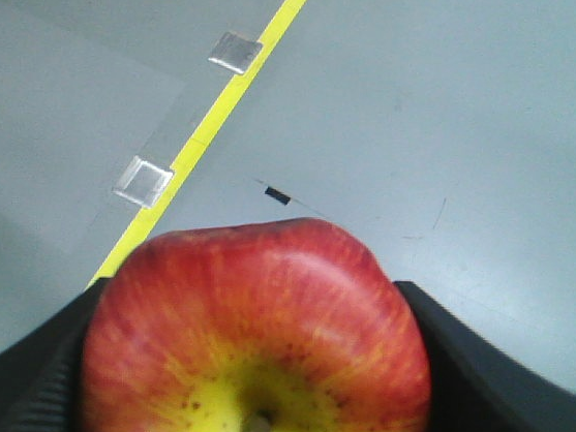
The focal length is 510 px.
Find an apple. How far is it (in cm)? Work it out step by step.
Pixel: (255, 338)
Edge pixels: (86, 335), (420, 335)
Size in the image = 420 − 86 = 334 px
Actual size ≈ 6.3 cm
Distance from the camera = focal length × actual size ÷ size in the image = 510 × 6.3 ÷ 334 = 9.6 cm
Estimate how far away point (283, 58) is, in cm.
136.8
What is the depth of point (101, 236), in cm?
119.9
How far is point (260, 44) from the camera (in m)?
1.395
